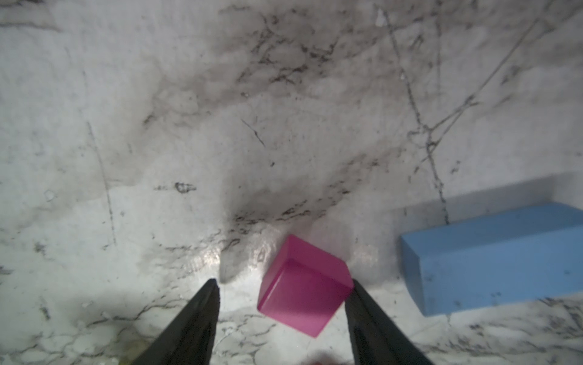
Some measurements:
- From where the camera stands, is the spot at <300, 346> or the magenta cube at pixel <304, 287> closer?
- The magenta cube at pixel <304, 287> is in front.
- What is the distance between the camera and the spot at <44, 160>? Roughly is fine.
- Roughly 9cm from the viewpoint.
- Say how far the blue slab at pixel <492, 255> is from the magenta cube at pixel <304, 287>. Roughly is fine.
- Approximately 7cm.
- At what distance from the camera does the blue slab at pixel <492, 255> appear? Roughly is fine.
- About 7cm from the camera.
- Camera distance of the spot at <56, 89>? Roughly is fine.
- About 8cm from the camera.
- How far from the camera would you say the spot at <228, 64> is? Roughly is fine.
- Estimated at 7cm.
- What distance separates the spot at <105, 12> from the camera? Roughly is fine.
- About 7cm from the camera.
